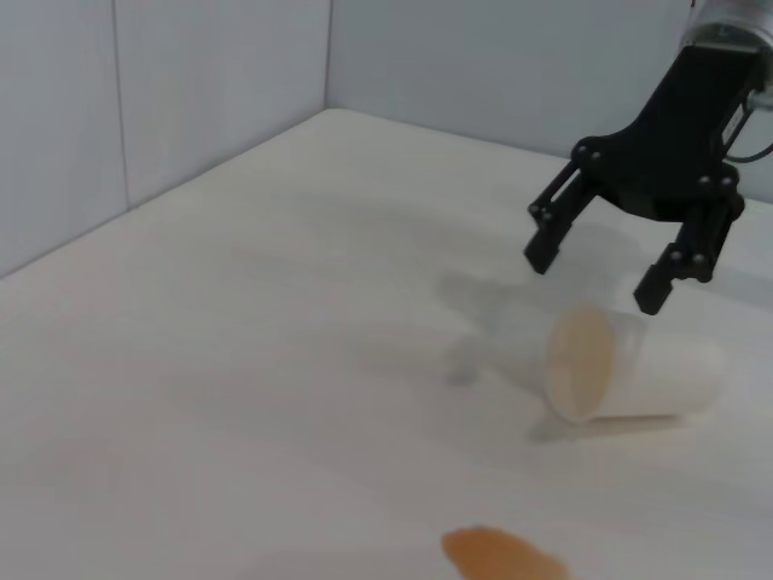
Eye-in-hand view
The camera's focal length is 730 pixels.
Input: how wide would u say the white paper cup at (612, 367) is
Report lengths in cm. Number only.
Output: 5.8
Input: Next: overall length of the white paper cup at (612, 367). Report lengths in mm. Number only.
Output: 109
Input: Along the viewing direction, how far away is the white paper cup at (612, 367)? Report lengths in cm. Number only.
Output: 41.4
